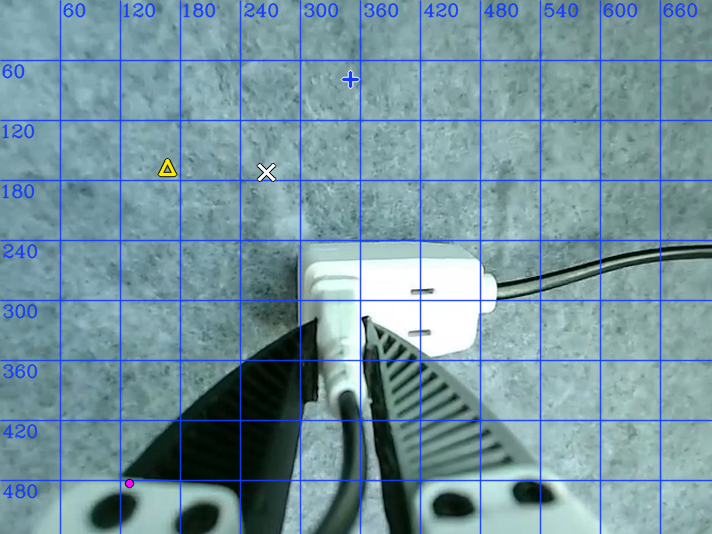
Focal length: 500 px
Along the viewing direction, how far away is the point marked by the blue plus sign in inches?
6.0 in.
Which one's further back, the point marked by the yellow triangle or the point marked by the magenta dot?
The point marked by the yellow triangle.
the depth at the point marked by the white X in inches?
6.1 in.
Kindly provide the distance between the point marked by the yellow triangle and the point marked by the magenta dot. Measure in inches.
3.8 in.
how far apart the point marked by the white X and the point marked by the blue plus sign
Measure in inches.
1.5 in.
